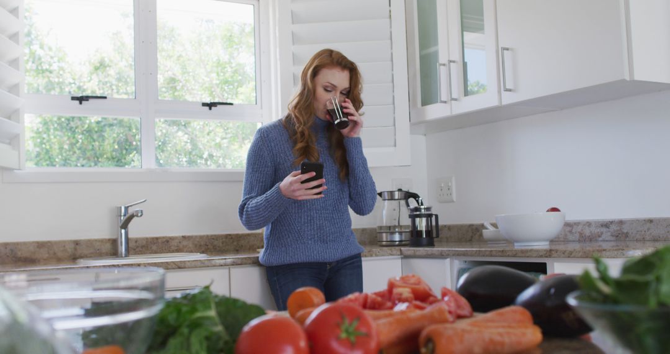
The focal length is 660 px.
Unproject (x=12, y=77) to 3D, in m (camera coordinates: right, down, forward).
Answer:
(-1.31, -0.40, 2.67)

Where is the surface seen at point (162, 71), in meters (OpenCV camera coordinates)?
(-0.83, -0.51, 3.18)

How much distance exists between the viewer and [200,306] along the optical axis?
2.15 feet

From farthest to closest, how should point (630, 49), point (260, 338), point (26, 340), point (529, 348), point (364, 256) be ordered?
point (364, 256), point (630, 49), point (529, 348), point (260, 338), point (26, 340)

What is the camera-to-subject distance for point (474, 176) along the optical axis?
326cm

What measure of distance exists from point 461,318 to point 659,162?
77.3 inches

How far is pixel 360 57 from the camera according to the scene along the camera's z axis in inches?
120

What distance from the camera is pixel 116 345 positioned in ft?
1.85

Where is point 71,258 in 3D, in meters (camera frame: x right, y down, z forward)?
(-1.14, 0.35, 2.84)

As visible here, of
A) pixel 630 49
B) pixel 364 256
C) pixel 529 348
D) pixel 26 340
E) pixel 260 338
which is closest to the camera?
pixel 26 340

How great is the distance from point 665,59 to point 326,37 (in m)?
1.42

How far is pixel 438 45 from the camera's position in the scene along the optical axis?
2.99 meters

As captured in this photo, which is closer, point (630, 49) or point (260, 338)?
point (260, 338)

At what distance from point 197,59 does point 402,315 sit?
9.13 ft

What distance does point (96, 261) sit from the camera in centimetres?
257

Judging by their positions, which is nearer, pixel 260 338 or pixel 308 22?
pixel 260 338

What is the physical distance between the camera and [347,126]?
2377mm

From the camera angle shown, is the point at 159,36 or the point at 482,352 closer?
the point at 482,352

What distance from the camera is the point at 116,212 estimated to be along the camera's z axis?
2.89 metres

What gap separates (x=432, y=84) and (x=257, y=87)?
91 centimetres

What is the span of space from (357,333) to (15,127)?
2486 mm

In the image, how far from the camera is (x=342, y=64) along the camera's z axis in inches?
97.1

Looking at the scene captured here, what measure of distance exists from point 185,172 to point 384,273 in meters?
1.07
